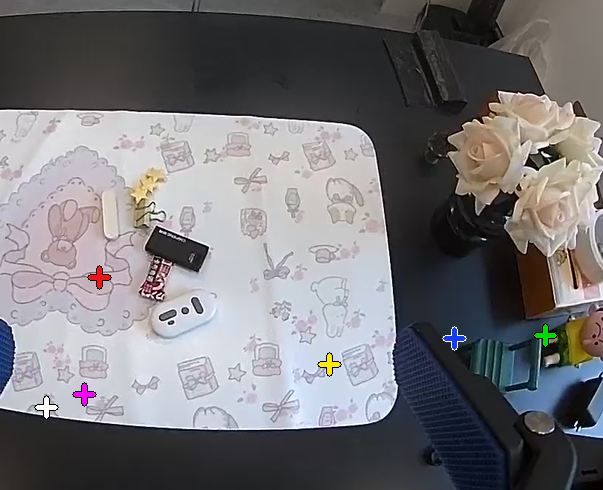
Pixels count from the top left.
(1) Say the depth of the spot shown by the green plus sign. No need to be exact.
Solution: 60 centimeters
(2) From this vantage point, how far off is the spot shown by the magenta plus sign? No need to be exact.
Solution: 44 centimeters
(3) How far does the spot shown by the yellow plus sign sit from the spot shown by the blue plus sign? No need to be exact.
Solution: 17 centimeters
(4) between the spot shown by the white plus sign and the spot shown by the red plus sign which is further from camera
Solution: The spot shown by the red plus sign
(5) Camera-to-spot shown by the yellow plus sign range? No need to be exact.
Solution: 51 centimeters
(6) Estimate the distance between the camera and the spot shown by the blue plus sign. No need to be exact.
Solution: 56 centimeters
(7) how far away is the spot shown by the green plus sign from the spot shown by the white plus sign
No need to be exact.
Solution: 65 centimeters
